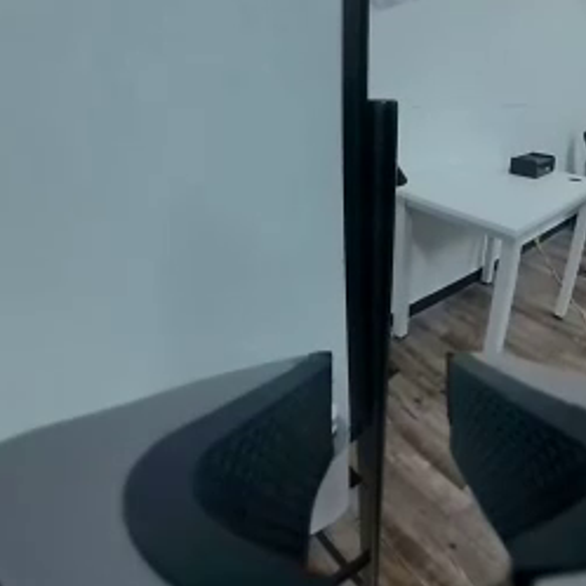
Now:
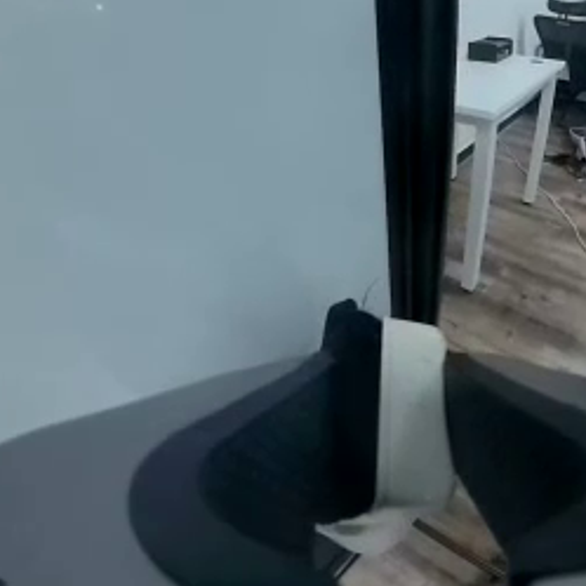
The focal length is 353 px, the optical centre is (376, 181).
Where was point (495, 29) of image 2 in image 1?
[540, 145]
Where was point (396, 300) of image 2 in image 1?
[353, 373]
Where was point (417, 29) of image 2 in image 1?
[367, 224]
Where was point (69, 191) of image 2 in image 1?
[197, 289]
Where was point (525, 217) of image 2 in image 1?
[554, 331]
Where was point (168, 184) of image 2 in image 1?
[233, 291]
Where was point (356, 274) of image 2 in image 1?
[322, 349]
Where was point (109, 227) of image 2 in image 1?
[208, 304]
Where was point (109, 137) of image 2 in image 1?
[215, 273]
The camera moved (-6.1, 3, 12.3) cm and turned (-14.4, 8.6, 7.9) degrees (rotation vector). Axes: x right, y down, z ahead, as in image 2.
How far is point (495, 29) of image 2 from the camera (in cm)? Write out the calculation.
Same point in image 1: (540, 145)
Lens distortion: too large to triangulate
Estimated depth: about 207.1 cm
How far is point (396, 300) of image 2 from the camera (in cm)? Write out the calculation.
Same point in image 1: (353, 373)
Lens distortion: too large to triangulate
Estimated depth: about 20.7 cm
